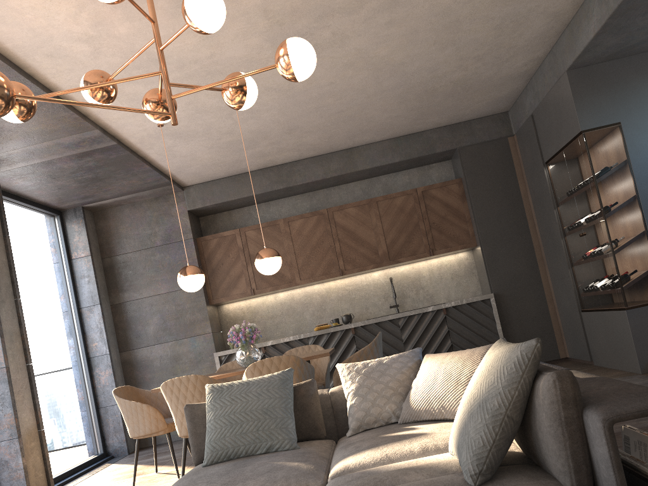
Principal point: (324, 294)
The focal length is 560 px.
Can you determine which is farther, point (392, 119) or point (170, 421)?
point (392, 119)

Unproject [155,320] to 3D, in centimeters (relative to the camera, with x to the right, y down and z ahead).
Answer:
(-209, 33, 692)

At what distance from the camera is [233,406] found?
3.03m

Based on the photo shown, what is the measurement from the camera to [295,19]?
3.82 m

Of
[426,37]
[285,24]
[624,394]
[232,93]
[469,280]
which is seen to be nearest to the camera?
[624,394]

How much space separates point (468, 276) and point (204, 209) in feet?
11.4

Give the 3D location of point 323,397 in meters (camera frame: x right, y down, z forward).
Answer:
(-0.01, 0.61, 3.27)

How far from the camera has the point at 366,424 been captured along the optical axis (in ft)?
9.76

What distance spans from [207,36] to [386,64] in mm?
1676

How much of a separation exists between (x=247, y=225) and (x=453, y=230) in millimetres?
2652

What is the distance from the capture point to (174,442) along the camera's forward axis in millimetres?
6724

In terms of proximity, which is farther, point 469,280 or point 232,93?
point 469,280

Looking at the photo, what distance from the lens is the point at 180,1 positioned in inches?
132

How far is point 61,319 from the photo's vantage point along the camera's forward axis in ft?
20.6

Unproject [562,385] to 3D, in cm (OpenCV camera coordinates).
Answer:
(68, 26, 160)

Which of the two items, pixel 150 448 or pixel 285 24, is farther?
pixel 150 448

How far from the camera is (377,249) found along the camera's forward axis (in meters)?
6.90

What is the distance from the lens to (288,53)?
248 centimetres

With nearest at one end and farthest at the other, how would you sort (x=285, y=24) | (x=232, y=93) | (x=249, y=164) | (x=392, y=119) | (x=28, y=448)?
(x=232, y=93), (x=285, y=24), (x=28, y=448), (x=392, y=119), (x=249, y=164)

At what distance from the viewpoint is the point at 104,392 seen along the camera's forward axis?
6.58m

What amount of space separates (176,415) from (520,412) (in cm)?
292

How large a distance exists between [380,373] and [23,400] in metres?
3.46

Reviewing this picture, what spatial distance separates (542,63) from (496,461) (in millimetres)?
4907
